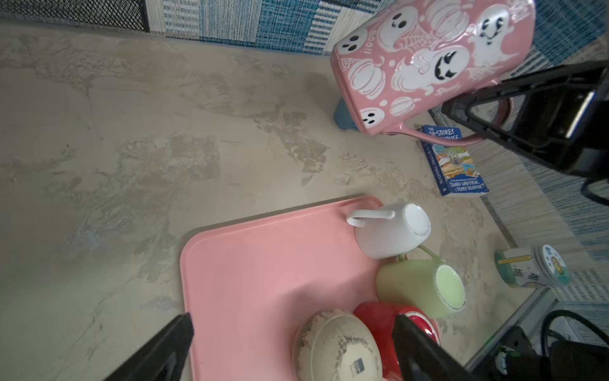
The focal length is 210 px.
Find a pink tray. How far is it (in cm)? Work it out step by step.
Pixel: (267, 270)
Edges: (185, 303), (374, 283)
Span in pixels = √((374 − 185)² + (303 − 283)²) = 190 px
Real span ≈ 29.6 cm
Distance from the camera = focal length × real span ÷ span in pixels = 210 × 29.6 ÷ 190 = 32.7 cm
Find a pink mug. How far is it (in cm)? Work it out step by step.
Pixel: (430, 50)
Edges: (334, 73), (503, 73)
Span in pixels = 503 − 334 = 169 px
Real span ≈ 12.6 cm
Distance from the camera = focal length × real span ÷ span in pixels = 210 × 12.6 ÷ 169 = 15.7 cm
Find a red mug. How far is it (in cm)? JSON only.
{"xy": [377, 314], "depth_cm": 29.8}
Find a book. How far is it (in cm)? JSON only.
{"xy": [457, 176], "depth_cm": 55.2}
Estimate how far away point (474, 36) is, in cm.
14.6
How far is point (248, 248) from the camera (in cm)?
32.0
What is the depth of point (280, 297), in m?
0.310
